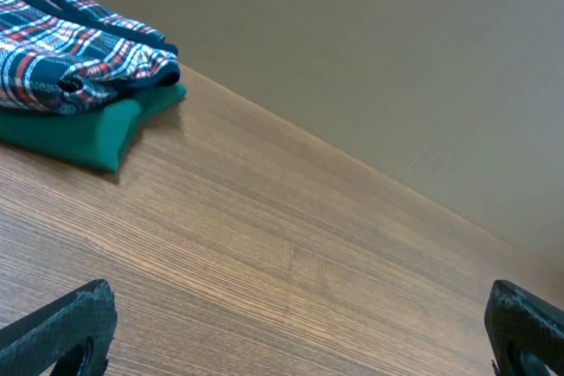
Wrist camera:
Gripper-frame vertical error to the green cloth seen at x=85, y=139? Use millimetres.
Move 49mm down.
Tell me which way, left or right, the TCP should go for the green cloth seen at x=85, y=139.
Left, judging by the image.
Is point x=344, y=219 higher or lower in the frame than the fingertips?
Point x=344, y=219 is higher in the frame.
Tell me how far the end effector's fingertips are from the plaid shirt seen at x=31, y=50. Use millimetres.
It measures 310mm.
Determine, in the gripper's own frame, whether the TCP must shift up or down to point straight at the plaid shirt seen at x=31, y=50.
It's up in the gripper's frame.
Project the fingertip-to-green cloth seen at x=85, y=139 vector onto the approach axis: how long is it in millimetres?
Looks like 220mm.
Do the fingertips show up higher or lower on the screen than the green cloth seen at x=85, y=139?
The fingertips are lower in the camera image.
